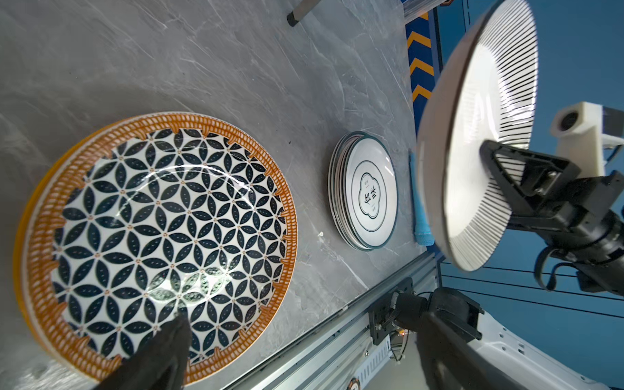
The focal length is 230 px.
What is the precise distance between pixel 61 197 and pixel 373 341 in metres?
0.488

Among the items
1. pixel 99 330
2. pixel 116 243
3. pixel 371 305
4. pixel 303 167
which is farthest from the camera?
pixel 371 305

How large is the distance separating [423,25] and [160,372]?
3.154 feet

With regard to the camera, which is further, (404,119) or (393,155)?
(404,119)

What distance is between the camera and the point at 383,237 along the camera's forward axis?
0.421m

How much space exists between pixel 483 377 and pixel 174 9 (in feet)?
1.100

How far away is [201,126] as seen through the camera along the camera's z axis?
0.204 metres

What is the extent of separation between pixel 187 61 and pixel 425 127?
0.777 ft

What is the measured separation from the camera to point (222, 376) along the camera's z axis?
0.794ft

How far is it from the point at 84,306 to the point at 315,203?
26.9 centimetres

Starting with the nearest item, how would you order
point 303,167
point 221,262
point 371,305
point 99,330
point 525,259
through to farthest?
point 99,330 < point 221,262 < point 303,167 < point 371,305 < point 525,259

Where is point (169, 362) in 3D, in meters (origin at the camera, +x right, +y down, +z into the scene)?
(-0.047, 0.052, 0.075)

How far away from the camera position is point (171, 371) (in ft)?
0.257

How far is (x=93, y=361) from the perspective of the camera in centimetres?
14.3

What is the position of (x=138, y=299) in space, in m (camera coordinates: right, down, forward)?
(-0.140, 0.079, 0.183)

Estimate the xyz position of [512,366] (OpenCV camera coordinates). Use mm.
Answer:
(317, 254, 378)

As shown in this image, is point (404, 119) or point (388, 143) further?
point (404, 119)

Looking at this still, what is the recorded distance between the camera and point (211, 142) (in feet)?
0.721

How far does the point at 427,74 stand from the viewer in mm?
745

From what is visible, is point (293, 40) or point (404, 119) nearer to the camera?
point (293, 40)

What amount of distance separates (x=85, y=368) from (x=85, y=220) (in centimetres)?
8.7

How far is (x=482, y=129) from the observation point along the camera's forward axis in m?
0.252

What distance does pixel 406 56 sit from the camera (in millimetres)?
699
